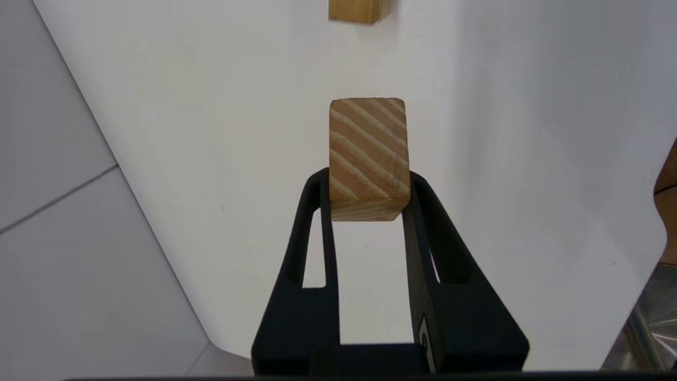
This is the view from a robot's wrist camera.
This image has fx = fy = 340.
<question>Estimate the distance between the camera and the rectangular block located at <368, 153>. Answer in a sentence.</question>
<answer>The rectangular block located at <368, 153> lies at roughly 0.11 m from the camera.</answer>
